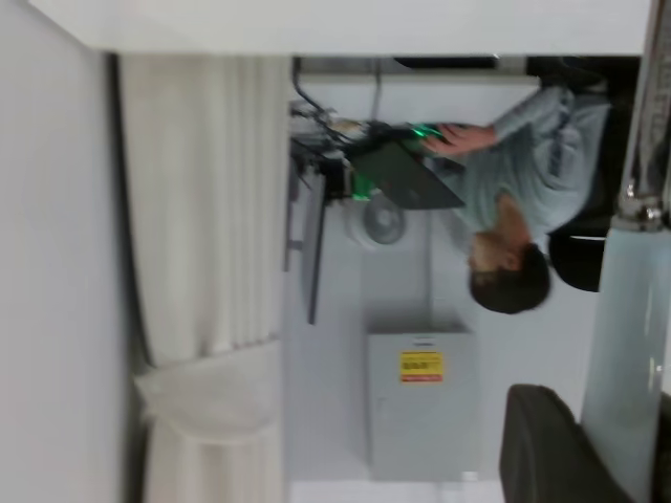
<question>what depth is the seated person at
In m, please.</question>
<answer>1.99 m</answer>
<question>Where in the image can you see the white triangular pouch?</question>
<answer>This photo doesn't show any white triangular pouch.</answer>
